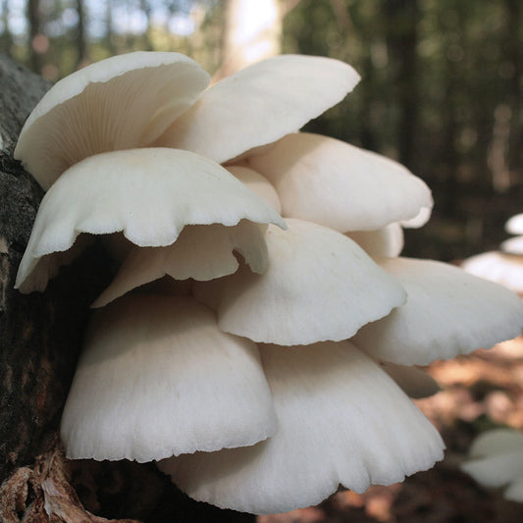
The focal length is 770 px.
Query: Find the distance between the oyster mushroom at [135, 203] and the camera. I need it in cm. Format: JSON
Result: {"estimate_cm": 25.0}
